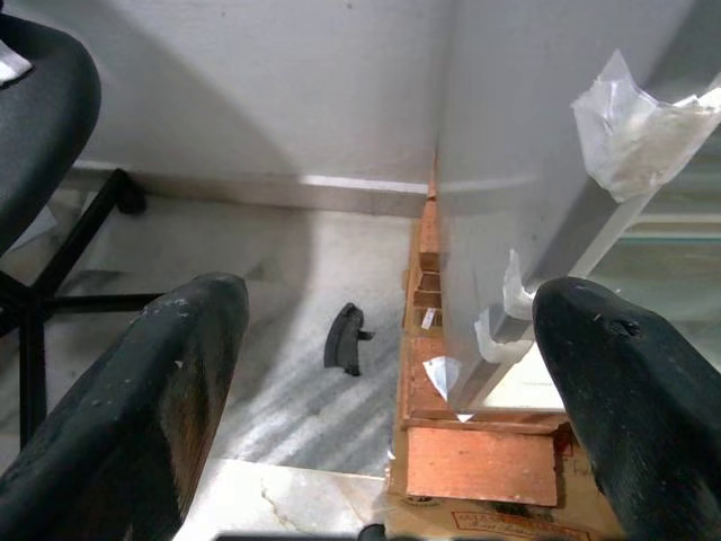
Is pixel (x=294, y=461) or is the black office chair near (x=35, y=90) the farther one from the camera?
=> Pixel (x=294, y=461).
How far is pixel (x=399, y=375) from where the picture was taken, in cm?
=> 74 centimeters.
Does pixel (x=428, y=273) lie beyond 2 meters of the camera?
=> No.
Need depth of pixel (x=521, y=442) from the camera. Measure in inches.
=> 25 inches.
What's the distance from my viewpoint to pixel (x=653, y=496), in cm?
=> 6 centimeters.
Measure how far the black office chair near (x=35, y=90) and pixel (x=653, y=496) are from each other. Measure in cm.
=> 55 centimeters.
